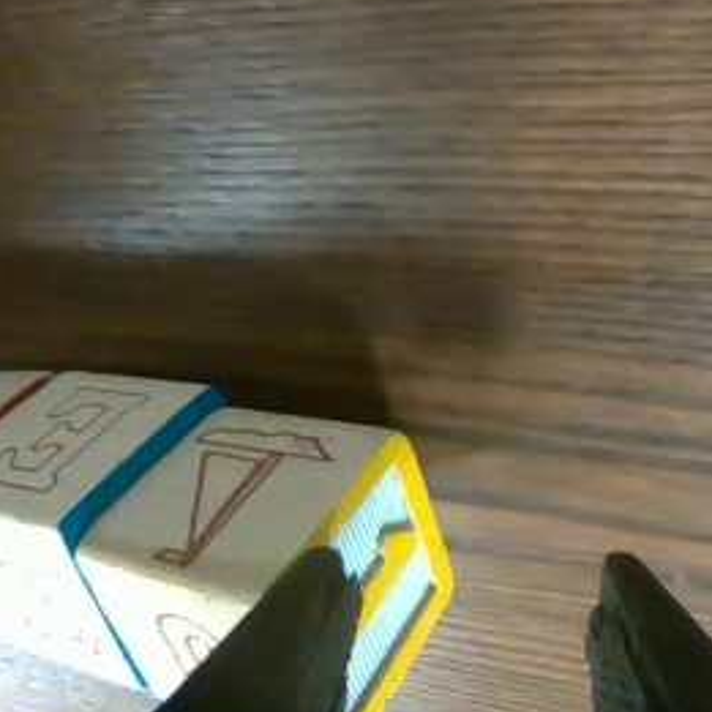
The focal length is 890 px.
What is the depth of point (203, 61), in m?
0.112
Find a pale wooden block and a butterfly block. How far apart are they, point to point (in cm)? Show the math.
Pale wooden block: at (15, 500), depth ≈ 11.7 cm
Butterfly block: at (274, 486), depth ≈ 11.6 cm
Difference in the image plane ≈ 3.5 cm
Depth difference = 11.7 - 11.6 = 0.1 cm
Straight-line distance = √(difference in the image plane² + depth difference²) = √(3.5² + 0.1²) = 3.5 cm
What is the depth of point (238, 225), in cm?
12.2
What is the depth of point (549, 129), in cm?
10.3
